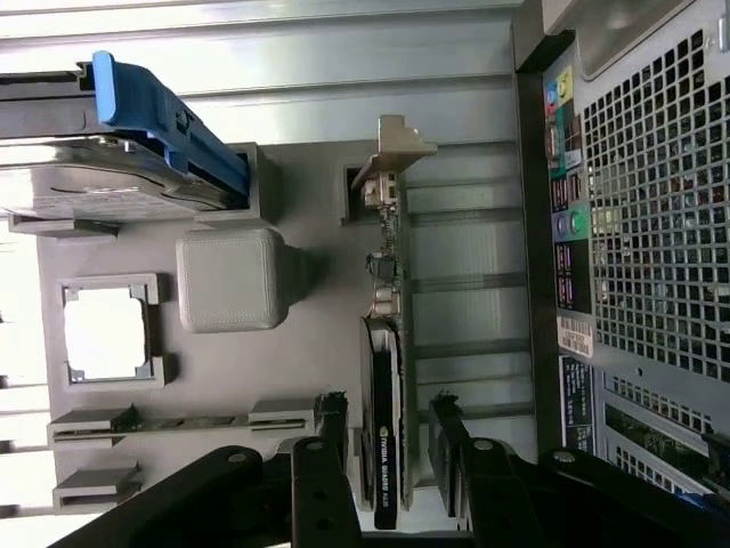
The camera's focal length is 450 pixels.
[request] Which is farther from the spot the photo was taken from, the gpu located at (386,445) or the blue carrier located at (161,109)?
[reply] gpu
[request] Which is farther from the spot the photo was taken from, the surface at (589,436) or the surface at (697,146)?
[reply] surface at (589,436)
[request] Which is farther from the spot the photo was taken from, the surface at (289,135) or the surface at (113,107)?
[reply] surface at (289,135)
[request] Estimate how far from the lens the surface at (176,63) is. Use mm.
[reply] 267
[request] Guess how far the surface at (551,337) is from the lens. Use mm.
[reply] 255
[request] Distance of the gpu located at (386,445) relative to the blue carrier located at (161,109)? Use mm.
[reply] 152
